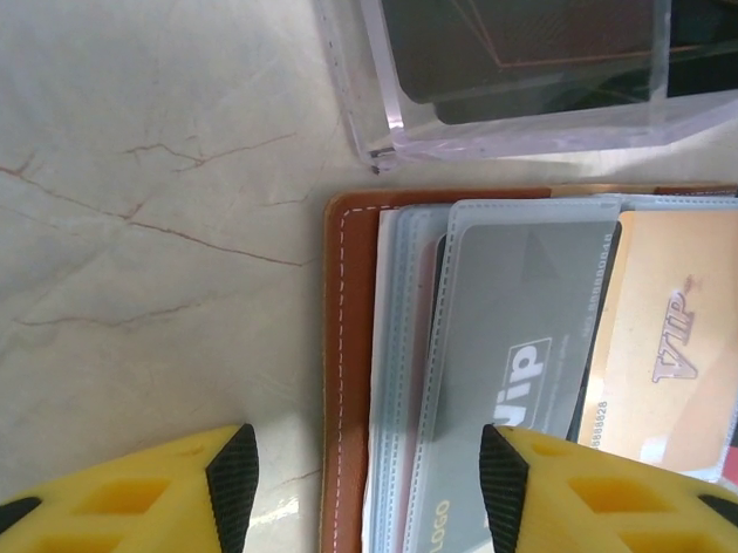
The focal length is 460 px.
(1) depth of the grey card at (518, 345)
Answer in cm.
Solution: 10.6
(2) depth of the orange card at (670, 356)
Answer in cm.
Solution: 13.8
(3) depth of pixel (88, 507)
Answer in cm.
Solution: 6.2
(4) depth of pixel (295, 415)
Answer in cm.
Solution: 9.7
(5) depth of pixel (586, 411)
Answer in cm.
Solution: 13.1
(6) depth of pixel (191, 370)
Answer in cm.
Solution: 8.3
(7) depth of pixel (349, 138)
Answer in cm.
Solution: 8.5
(8) How distant is the grey card at (518, 345) from the orange card at (670, 356)? Answer in cm.
Solution: 6.5
